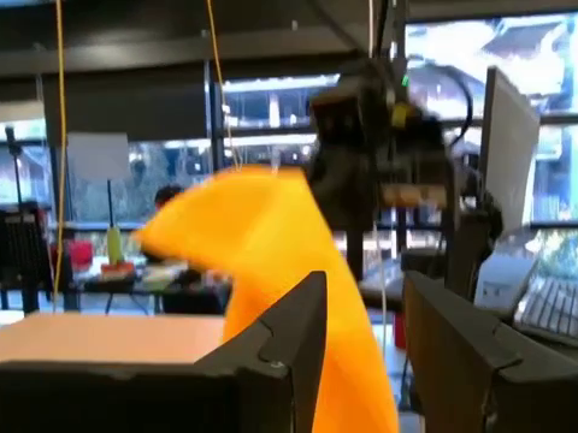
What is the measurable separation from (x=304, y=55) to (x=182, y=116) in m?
1.147

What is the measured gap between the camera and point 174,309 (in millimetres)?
1933

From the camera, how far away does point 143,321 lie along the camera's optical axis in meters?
1.183

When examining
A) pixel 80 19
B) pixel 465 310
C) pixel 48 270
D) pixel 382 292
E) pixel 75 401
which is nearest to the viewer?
pixel 75 401

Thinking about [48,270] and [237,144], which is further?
[237,144]

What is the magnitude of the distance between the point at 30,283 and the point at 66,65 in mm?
2189

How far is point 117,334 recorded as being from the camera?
1.090 metres

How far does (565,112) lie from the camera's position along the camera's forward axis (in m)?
2.918

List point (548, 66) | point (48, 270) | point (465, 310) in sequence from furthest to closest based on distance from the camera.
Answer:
point (548, 66)
point (48, 270)
point (465, 310)

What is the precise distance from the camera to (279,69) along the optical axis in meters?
3.253

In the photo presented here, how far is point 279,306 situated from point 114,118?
384.0 cm

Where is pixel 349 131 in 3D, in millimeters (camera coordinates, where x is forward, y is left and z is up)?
(293, -46, 64)

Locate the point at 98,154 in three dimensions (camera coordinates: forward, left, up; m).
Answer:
(3.170, 1.480, 0.484)

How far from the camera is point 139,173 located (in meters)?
3.539

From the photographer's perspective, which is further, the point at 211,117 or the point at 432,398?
the point at 211,117

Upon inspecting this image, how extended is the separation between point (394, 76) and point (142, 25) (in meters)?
3.583

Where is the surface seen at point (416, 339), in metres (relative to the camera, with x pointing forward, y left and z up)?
(0.094, -0.031, -0.031)

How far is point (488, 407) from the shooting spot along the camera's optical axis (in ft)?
0.192

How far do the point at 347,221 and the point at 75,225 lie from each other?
3920mm

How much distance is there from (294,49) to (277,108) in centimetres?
48.7

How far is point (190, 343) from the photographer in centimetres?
101.3

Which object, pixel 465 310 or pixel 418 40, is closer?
pixel 465 310

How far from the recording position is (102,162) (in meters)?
3.199
